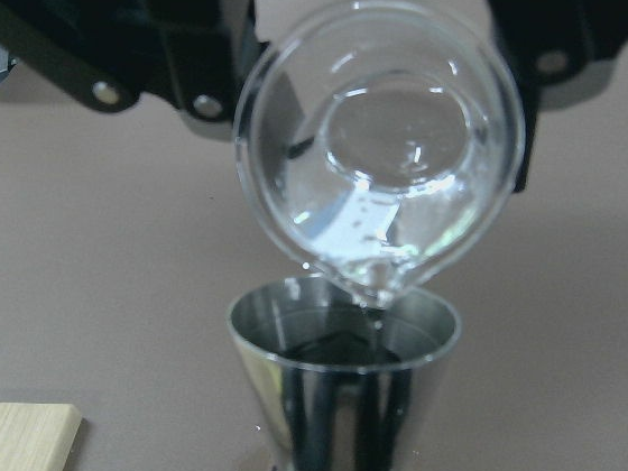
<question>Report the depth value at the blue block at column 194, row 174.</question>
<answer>I don't see the blue block anywhere in the frame.</answer>
<question>Find the distance between the spot at column 477, row 131 and the camera.</question>
<answer>5.2 inches</answer>
